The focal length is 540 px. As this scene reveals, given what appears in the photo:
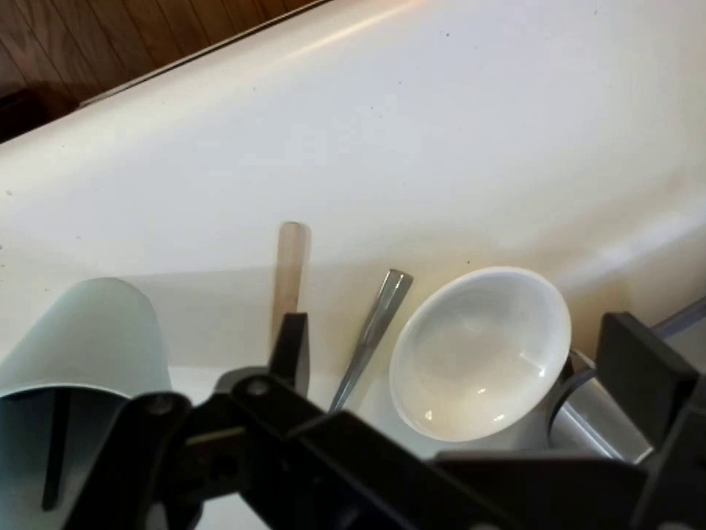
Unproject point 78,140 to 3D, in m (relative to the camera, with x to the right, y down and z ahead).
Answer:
(-0.142, -0.064, 0.279)

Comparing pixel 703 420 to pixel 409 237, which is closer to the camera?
pixel 703 420

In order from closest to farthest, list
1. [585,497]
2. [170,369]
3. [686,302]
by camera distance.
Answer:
1. [585,497]
2. [170,369]
3. [686,302]

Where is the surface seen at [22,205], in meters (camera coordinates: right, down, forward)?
(-0.172, -0.031, 0.281)

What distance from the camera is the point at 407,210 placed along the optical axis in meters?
0.344

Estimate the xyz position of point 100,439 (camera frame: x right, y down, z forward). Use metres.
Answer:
(-0.127, 0.087, 0.271)

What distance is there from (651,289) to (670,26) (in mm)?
198

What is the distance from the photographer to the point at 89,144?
0.280 meters

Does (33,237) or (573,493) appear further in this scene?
(33,237)

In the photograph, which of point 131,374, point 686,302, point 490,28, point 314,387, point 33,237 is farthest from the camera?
point 686,302

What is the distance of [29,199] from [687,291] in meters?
0.481

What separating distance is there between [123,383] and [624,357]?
0.556 feet

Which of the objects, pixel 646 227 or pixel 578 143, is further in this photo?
pixel 646 227

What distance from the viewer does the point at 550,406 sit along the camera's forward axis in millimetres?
406

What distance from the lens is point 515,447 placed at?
45.8 cm

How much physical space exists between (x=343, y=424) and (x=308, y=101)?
0.780 feet

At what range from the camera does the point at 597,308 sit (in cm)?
42.9

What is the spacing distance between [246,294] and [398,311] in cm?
10.5

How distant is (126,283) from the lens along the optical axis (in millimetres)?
311

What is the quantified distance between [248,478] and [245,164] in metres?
0.217

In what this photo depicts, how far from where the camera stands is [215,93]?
28.6 cm

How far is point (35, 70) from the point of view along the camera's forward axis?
1.067 m

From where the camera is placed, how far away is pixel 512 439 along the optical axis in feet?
1.491
